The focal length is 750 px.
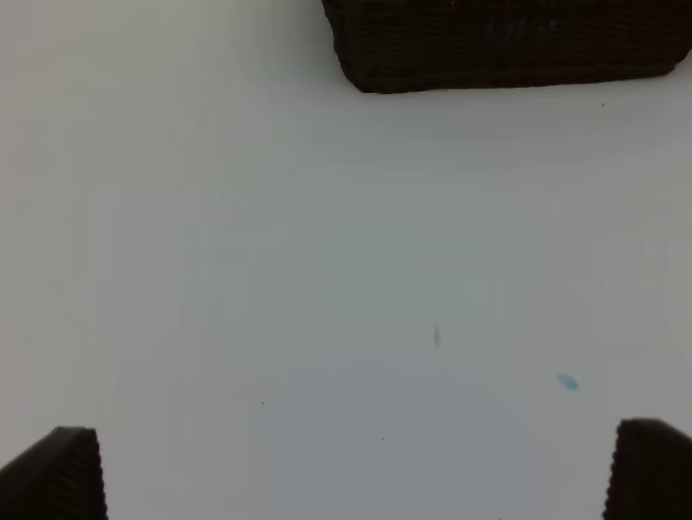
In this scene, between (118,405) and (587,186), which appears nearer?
(118,405)

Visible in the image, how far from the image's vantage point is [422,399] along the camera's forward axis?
411 millimetres

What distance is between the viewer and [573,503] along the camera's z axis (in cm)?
38.1

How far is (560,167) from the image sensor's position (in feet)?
1.701

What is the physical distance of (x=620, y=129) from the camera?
0.542 m

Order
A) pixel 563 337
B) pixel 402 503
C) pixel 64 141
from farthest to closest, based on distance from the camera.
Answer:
pixel 64 141 > pixel 563 337 > pixel 402 503

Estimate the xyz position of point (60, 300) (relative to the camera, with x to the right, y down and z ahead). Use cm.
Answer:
(-16.8, 2.4, 44.1)

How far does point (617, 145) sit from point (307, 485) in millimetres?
324

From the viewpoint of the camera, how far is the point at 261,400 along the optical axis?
1.334ft

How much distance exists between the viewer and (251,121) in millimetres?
539

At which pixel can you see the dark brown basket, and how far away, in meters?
(526, 37), 0.505 meters

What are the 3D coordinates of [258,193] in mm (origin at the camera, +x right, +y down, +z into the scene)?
(-58, -44, 497)

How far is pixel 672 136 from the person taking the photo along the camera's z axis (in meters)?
0.540

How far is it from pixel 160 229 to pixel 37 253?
0.243 ft

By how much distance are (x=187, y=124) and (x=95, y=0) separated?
17.3 centimetres

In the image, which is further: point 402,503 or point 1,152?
point 1,152

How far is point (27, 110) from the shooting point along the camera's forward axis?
53.7 cm

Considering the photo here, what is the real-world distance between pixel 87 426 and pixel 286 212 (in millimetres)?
180
